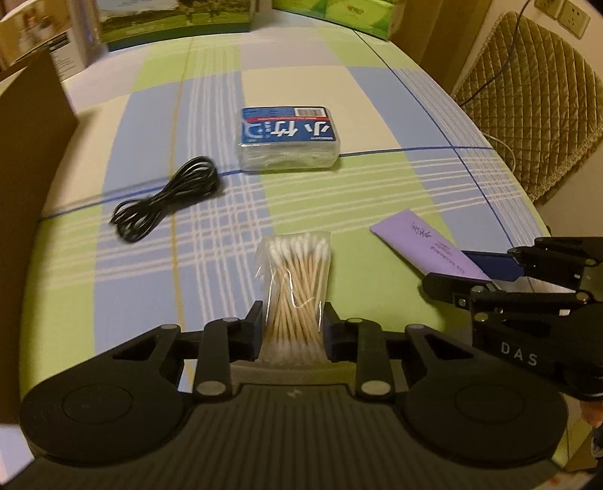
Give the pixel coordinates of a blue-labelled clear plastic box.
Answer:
[288,137]

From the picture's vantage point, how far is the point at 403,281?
189 millimetres

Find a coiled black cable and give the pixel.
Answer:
(166, 198)

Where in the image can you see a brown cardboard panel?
(26, 158)

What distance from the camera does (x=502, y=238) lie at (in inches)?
8.53

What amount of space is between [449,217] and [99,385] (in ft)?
0.847

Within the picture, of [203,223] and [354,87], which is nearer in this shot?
[203,223]

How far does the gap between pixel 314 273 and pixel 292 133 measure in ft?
0.391

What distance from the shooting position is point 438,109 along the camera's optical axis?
304 millimetres

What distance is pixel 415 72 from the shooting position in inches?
13.75

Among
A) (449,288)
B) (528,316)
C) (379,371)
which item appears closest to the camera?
(379,371)

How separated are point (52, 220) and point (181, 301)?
6.28 inches

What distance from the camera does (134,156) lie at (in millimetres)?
224

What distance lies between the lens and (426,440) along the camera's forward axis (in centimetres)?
4.1

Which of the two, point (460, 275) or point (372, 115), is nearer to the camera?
point (460, 275)

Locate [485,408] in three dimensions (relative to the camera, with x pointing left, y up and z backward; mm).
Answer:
(-44, -38, -44)

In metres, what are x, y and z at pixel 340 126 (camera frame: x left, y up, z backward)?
(-0.046, 0.112, -0.261)

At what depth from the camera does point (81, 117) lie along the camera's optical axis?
0.824ft

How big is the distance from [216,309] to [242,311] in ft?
0.055

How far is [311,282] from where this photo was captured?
0.140 meters
